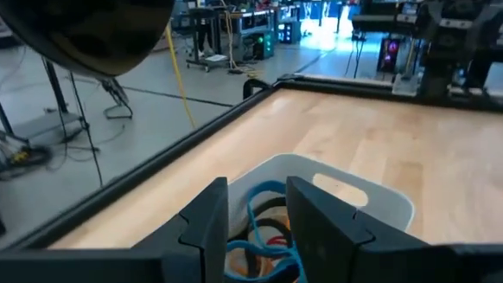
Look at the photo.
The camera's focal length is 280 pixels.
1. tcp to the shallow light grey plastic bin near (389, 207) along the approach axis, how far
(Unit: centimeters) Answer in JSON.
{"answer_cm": 11.1}
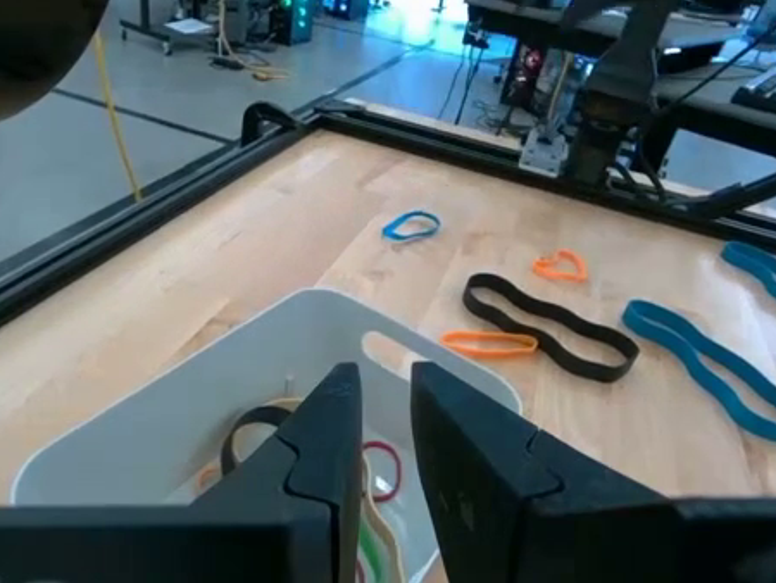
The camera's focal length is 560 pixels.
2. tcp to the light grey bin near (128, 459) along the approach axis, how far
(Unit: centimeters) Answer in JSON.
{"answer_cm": 11.2}
